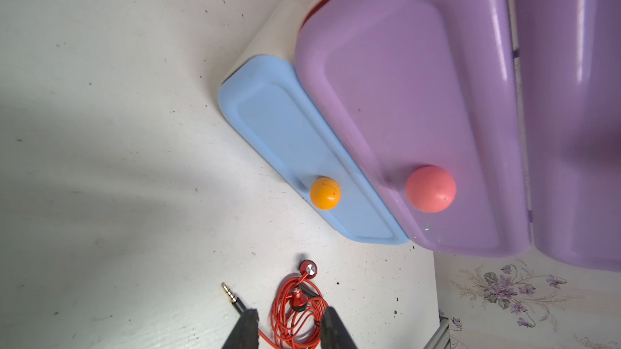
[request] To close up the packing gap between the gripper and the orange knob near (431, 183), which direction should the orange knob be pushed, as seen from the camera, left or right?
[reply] Left.
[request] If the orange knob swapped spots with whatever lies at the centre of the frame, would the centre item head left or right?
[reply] Right.
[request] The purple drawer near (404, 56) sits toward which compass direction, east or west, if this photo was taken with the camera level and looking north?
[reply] East.
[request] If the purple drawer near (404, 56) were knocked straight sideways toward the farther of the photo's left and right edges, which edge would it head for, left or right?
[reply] Left.
